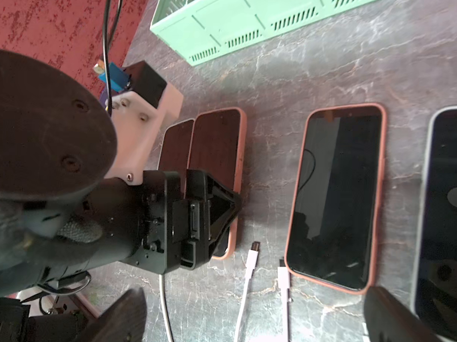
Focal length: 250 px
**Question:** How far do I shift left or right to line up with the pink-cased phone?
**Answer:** Close to 0.07 m right.

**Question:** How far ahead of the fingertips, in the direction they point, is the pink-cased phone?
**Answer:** 0.13 m forward.

